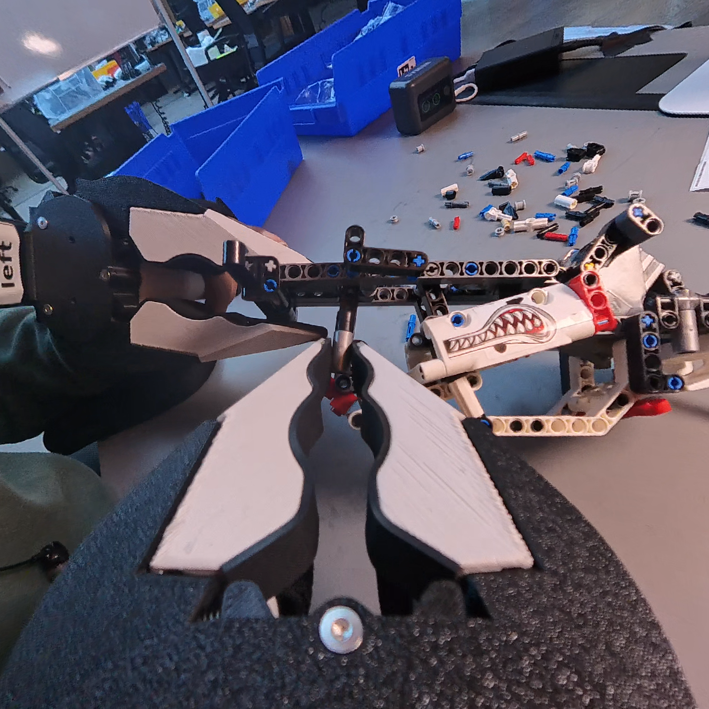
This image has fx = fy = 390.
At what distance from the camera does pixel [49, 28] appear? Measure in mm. 1799 millimeters
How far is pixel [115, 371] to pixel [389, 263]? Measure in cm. 26.1 centimeters
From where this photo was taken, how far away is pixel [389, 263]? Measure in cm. 15.0 centimeters
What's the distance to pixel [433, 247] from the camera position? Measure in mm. 351 millimeters
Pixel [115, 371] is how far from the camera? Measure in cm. 30.4 centimeters
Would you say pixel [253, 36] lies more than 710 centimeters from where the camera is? No
